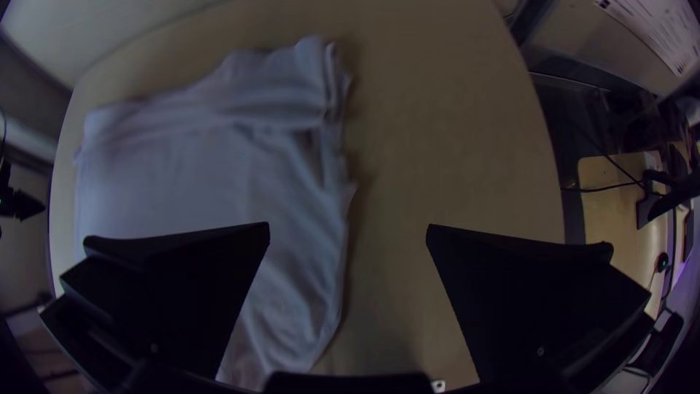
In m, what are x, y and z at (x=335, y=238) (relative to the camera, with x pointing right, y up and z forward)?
(-0.015, -0.080, 0.271)

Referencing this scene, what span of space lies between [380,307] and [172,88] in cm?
45.9

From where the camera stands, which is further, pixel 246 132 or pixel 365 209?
pixel 246 132

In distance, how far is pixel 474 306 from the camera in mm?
66

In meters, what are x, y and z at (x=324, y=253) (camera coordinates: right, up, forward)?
(-0.027, -0.097, 0.267)

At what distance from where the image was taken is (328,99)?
302 millimetres

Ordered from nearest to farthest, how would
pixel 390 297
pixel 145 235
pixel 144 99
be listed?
pixel 390 297
pixel 145 235
pixel 144 99

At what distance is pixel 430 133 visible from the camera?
0.30 meters

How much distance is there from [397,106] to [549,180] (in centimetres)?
24.7

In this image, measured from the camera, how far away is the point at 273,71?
1.089 feet

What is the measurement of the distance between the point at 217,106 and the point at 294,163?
0.15 m

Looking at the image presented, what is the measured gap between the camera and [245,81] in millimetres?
330

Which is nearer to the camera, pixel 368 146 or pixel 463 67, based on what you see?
pixel 368 146

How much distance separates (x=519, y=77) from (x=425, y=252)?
309 millimetres

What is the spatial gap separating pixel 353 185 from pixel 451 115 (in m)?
0.16

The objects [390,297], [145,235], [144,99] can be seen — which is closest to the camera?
[390,297]

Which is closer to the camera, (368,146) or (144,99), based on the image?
(368,146)

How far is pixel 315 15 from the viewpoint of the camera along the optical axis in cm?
35.8

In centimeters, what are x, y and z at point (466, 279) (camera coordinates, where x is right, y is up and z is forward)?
(4.0, -3.8, 7.2)

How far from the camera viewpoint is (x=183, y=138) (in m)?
0.31

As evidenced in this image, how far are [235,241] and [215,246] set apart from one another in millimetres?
11

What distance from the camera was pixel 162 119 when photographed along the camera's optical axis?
31.7 centimetres

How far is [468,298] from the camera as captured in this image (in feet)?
0.23
